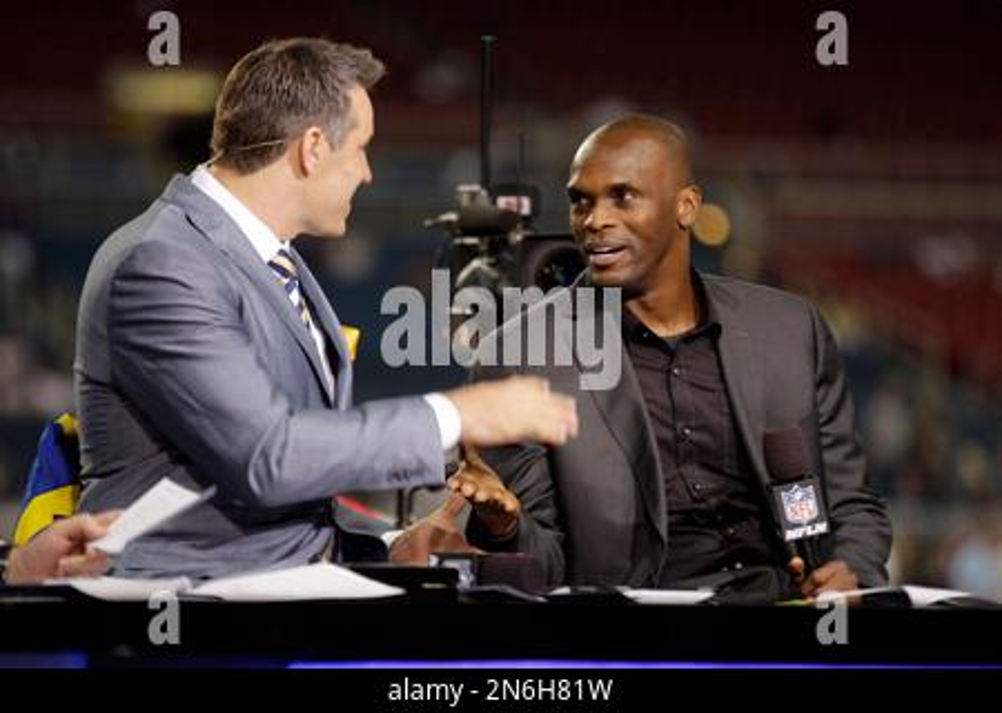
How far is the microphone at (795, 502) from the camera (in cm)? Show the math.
Edge pixels: (782, 427), (812, 570)
Actual size across the view ≈ 20.7 cm
Apparent size = √((812 − 782)² + (570 − 427)²) = 146 px
Focal length ≈ 3640 px
Depth = focal length × actual size / apparent size = 3640 × 20.7 / 146 = 516.1 cm
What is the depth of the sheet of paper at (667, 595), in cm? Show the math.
Edge pixels: (621, 593), (714, 594)
Actual size across the view ≈ 11.1 cm
Apparent size = √((714 − 621)² + (594 − 593)²) = 93 px
Depth = focal length × actual size / apparent size = 3640 × 11.1 / 93 = 434.5 cm
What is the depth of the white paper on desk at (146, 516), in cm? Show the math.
Edge pixels: (103, 552), (213, 487)
Actual size across the view ≈ 14.4 cm
Apparent size = √((213 − 103)² + (552 − 487)²) = 128 px
Depth = focal length × actual size / apparent size = 3640 × 14.4 / 128 = 409.5 cm
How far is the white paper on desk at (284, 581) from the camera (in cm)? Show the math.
Edge pixels: (189, 592), (396, 587)
Actual size across the view ≈ 23.1 cm
Apparent size = √((396 − 189)² + (592 − 587)²) = 207 px
Depth = focal length × actual size / apparent size = 3640 × 23.1 / 207 = 406.2 cm
